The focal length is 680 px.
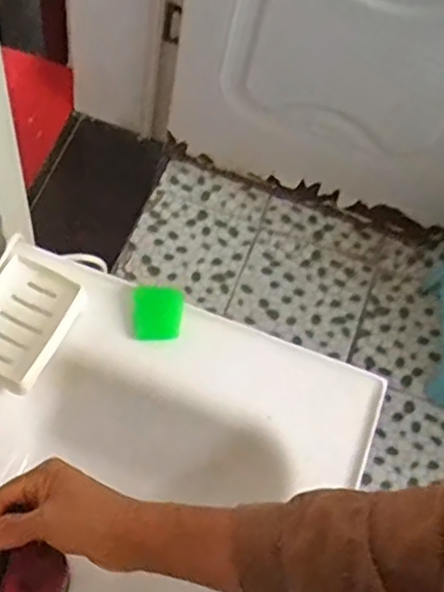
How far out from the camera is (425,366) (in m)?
1.63

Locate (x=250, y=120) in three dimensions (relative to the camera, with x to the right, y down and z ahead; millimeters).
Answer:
(59, -396, 1629)

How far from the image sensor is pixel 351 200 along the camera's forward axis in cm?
173.4

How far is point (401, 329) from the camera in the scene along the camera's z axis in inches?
65.05

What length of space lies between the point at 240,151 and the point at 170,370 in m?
1.12

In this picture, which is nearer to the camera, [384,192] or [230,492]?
[230,492]

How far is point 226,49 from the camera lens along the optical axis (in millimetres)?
1525

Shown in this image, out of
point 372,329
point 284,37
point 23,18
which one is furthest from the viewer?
point 23,18

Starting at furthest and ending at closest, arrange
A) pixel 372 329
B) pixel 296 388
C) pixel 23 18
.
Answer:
pixel 23 18 > pixel 372 329 > pixel 296 388

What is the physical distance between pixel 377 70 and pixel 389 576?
1.23m

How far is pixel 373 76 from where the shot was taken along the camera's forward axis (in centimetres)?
147.0

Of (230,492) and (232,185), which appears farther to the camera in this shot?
(232,185)

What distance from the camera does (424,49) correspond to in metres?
1.39

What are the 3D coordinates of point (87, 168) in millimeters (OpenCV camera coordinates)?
(-374, -350, 1887)

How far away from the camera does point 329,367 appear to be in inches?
27.40

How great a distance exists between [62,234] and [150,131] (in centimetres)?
38.6

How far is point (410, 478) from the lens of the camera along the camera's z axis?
1499 mm

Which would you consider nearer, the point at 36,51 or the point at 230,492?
the point at 230,492

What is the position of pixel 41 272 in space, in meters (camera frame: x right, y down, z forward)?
(-0.185, -0.023, 0.681)

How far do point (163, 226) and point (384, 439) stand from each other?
0.71 metres

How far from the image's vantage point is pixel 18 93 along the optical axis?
202.3cm

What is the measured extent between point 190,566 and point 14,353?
0.29 metres

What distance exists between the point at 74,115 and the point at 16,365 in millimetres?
1342
